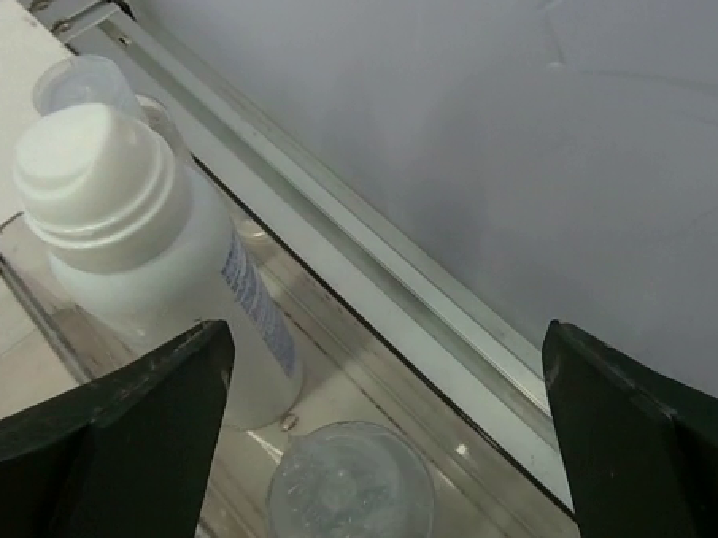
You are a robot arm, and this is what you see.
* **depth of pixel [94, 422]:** 9 centimetres.
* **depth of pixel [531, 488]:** 23 centimetres.
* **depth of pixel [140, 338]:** 16 centimetres.
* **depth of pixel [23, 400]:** 27 centimetres.
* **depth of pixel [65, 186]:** 12 centimetres.
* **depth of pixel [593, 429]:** 11 centimetres.
